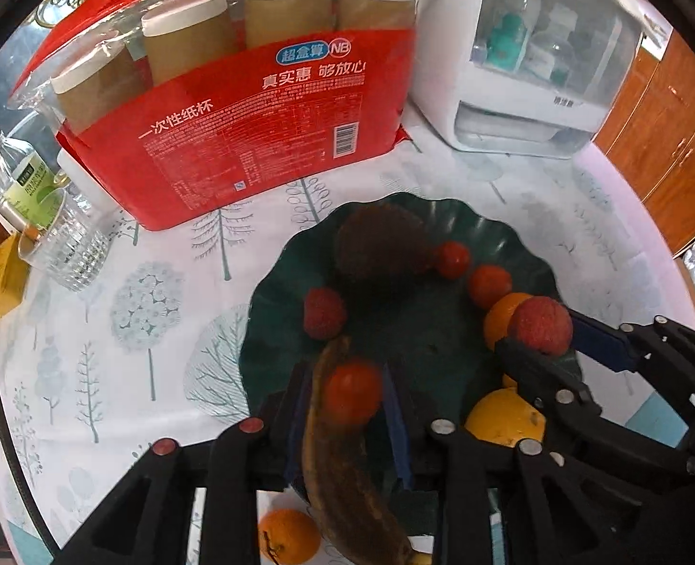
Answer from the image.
<question>Work out which of the brown overripe banana at pixel x=344, y=490 and the small red tomato at pixel x=352, y=391 is closer to the camera.</question>
<answer>The brown overripe banana.</answer>
<question>In this picture, how far from the camera is the dark green scalloped plate at pixel x=512, y=241? (in centimeters)</question>
<answer>21.3 cm.</answer>
<question>For this image, is the camera closer to the rough red lychee at pixel x=541, y=325 or not, when compared with the spot at pixel x=207, y=120? True or false?</question>
<answer>True.</answer>
<question>Report the depth value at the dark avocado at pixel x=380, y=245. (in centimeters)</question>
<answer>16.9 cm.</answer>
